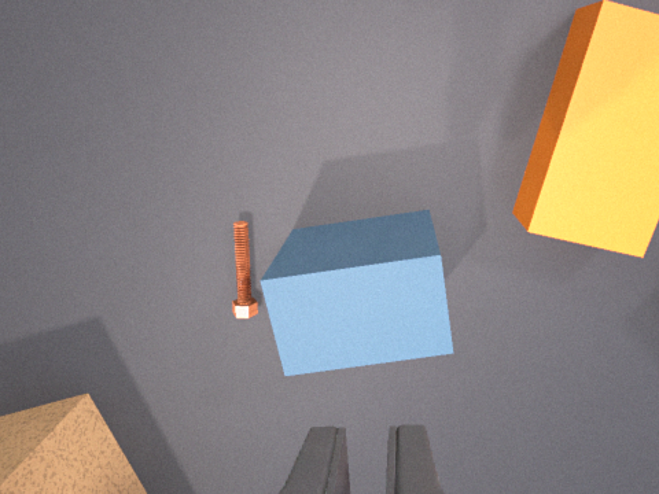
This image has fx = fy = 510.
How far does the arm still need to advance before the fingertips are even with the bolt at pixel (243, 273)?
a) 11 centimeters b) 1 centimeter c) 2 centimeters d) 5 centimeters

a)

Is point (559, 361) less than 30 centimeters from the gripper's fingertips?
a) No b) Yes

b)

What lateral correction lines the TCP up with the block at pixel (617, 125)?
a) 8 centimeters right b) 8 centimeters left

a)

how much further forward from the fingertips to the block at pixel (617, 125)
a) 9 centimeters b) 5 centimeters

a)

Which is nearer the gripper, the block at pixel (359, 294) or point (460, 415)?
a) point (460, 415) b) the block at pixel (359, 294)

b)

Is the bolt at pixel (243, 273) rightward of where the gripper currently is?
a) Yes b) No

b)

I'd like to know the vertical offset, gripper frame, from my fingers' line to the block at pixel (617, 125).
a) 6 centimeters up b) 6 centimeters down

a)

